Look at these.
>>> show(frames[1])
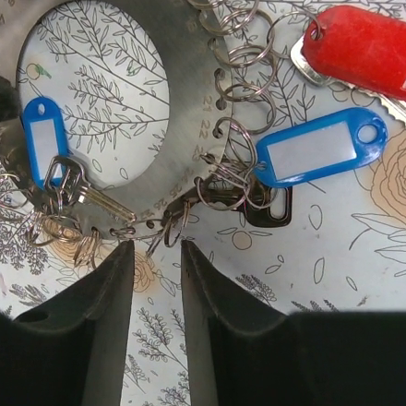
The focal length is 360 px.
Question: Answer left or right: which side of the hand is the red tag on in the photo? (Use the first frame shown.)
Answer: Right

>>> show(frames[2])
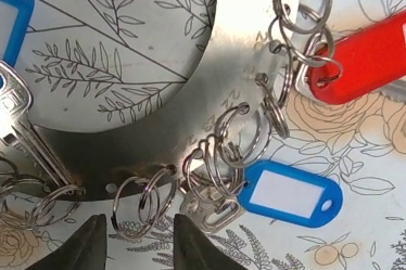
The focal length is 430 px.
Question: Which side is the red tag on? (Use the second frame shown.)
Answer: Right

